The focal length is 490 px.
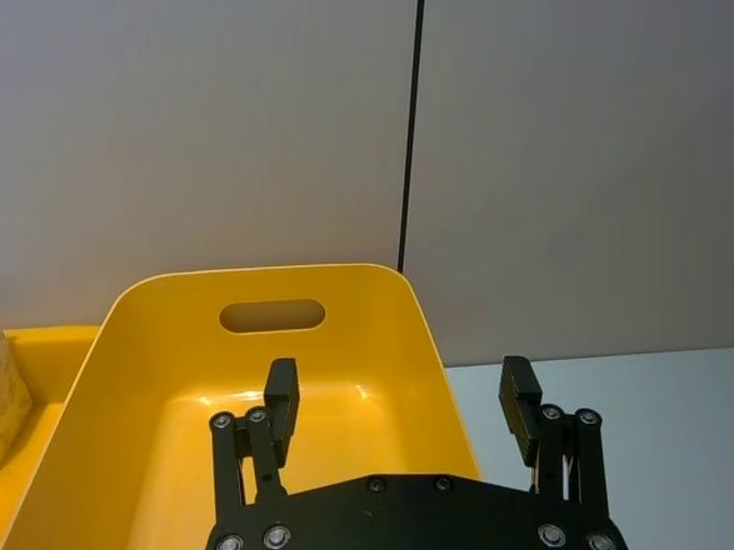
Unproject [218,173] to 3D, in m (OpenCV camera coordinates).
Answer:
(-0.096, -0.066, 0.318)

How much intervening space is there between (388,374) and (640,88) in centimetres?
27.2

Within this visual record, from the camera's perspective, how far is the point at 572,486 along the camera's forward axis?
0.13m

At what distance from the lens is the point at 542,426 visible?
0.14m

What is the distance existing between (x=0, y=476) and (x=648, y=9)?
0.52 meters

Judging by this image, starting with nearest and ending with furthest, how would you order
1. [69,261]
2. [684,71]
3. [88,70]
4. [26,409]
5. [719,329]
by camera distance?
[88,70] → [684,71] → [69,261] → [26,409] → [719,329]

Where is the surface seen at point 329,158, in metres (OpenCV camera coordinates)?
(-0.025, -0.076, 0.321)

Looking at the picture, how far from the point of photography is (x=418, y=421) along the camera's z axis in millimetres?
331

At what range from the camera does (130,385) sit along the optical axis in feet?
1.10

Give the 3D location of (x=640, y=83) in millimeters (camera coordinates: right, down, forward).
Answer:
(175, -123, 310)

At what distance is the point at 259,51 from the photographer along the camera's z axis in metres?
0.28

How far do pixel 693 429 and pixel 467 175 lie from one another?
0.29 m

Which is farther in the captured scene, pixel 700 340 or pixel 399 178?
pixel 700 340

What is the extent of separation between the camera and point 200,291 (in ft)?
1.18

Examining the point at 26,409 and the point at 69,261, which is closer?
the point at 69,261

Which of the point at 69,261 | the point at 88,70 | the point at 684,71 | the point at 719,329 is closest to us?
the point at 88,70

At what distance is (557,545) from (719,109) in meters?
0.34

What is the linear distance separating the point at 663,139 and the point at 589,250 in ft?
0.31

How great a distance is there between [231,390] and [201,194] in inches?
6.73

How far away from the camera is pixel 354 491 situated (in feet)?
0.39

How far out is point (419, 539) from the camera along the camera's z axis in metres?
0.11

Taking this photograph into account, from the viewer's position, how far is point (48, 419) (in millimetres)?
381
